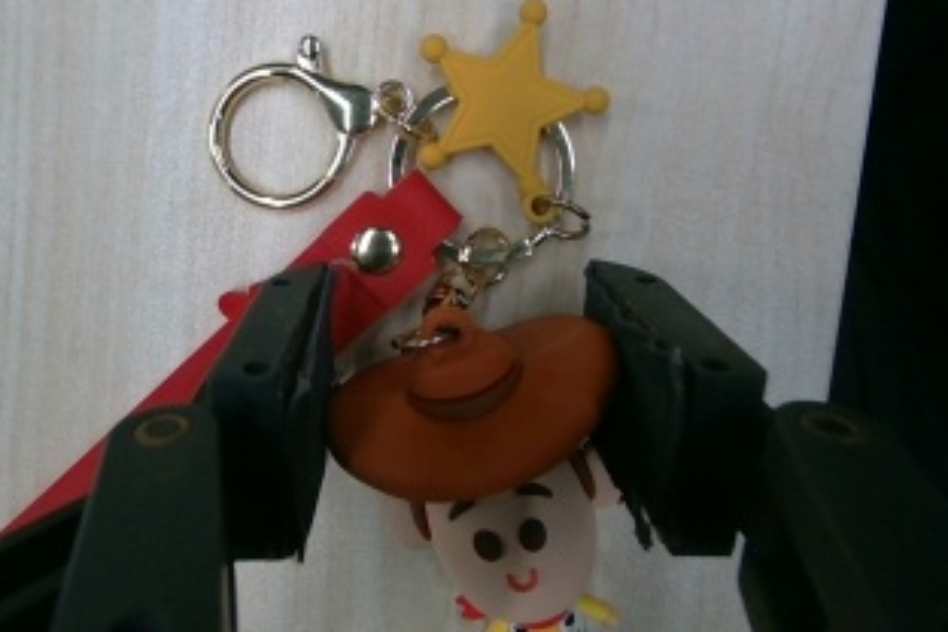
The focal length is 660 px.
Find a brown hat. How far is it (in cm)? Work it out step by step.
Location: (457, 417)
Endpoints: (332, 404), (603, 404)
Apparent size = 603 − 332 = 271 px
True size ≈ 3.2 cm
Depth = focal length × true size ÷ apparent size = 660 × 3.2 ÷ 271 = 7.8 cm
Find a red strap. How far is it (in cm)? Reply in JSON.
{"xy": [414, 214], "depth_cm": 10.5}
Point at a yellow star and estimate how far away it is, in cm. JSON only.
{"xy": [511, 101], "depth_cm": 10.3}
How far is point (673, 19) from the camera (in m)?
0.106
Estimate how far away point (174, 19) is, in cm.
10.7
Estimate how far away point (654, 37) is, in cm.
10.6
